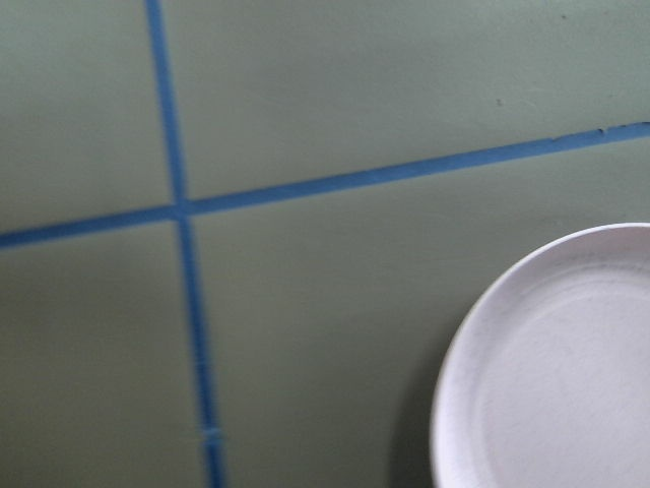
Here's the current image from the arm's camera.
<question>Tell me the distance from the camera to point (x=354, y=150).</question>
<answer>~11.7 inches</answer>
<question>Point (x=298, y=268) is how far from the camera?</question>
<answer>~11.4 inches</answer>
<question>What's the z-distance of point (x=362, y=432) from the camera?</question>
<answer>~11.1 inches</answer>
<question>Range to point (x=562, y=125)?</question>
<answer>~11.8 inches</answer>
<question>So is point (x=621, y=219) further from the camera than 20 inches, would you say? (Y/N)</question>
<answer>N</answer>
<question>Estimate, in the real 3D scene, the distance from point (x=400, y=324) to point (x=621, y=219).</question>
<answer>~6.0 inches</answer>
